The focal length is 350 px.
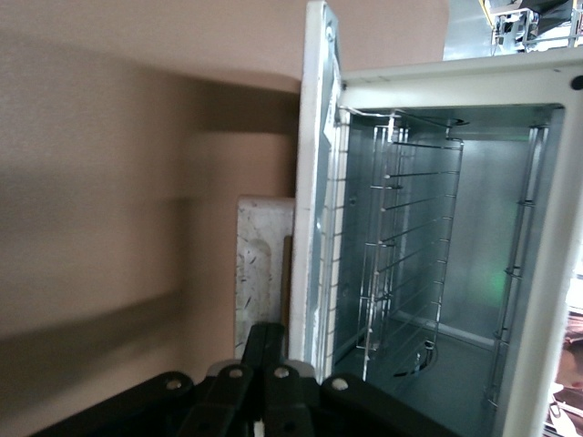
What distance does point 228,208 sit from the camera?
25.5 cm

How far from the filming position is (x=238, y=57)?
241mm

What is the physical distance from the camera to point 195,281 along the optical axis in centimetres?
24.0

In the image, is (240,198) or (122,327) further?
(122,327)

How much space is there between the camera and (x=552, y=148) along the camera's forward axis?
201mm

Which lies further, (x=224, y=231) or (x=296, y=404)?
(x=224, y=231)

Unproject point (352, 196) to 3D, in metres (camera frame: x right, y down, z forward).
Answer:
(0.051, -0.021, 0.320)

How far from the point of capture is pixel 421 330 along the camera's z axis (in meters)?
0.461

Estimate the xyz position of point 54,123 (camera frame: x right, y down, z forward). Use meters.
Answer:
(-0.111, -0.044, 0.160)

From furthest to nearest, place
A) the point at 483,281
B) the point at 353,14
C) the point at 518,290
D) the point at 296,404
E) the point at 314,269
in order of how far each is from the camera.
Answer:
the point at 483,281 → the point at 353,14 → the point at 518,290 → the point at 314,269 → the point at 296,404

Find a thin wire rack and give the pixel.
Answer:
(401,264)

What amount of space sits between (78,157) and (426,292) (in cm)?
42.7

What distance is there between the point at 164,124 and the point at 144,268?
0.086 m

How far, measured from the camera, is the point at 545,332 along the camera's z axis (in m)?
0.211

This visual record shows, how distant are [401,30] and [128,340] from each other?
459mm

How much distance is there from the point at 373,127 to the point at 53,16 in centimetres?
25.3

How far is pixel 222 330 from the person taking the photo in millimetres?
270

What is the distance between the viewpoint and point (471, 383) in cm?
36.9
